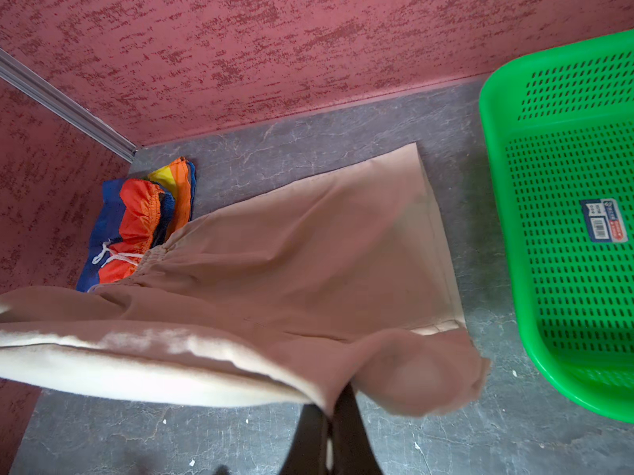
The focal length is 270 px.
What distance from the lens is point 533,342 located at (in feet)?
0.774

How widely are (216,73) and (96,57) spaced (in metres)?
0.238

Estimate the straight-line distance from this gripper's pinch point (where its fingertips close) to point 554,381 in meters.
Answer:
0.246

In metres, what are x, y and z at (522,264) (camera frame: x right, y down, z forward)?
(0.204, 0.025, 0.259)

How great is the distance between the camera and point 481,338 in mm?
329

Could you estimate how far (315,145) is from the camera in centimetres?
53.6

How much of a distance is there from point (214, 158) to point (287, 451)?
21.78 inches

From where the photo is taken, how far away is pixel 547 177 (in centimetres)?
35.4

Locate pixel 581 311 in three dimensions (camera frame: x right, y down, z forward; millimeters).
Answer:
(303, 79, 296)

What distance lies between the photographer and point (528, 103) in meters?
0.362

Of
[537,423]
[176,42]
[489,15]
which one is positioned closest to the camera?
[537,423]

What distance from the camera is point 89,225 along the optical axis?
710 millimetres

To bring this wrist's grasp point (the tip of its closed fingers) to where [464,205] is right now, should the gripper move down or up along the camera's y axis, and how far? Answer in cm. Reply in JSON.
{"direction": "up", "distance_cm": 9.3}

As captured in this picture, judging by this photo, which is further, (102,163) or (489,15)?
(102,163)

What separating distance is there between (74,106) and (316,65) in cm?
61.1

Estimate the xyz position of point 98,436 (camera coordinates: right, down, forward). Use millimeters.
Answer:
(-376, 321, 479)

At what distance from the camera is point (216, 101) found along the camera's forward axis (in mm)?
602

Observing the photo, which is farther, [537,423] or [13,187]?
[13,187]

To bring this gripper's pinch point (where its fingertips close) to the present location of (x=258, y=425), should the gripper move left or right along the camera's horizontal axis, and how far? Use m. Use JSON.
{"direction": "left", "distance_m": 0.085}

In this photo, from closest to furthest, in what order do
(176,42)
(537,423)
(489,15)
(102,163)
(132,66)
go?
(537,423), (489,15), (176,42), (132,66), (102,163)

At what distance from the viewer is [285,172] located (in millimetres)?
538

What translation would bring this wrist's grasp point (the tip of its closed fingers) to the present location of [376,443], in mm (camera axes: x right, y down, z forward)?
(72, 190, 237)

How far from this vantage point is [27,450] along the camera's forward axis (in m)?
0.523

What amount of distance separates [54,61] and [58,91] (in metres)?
0.095

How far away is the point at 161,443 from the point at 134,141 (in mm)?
711

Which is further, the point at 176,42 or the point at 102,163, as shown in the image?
the point at 102,163

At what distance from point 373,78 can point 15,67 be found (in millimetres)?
742
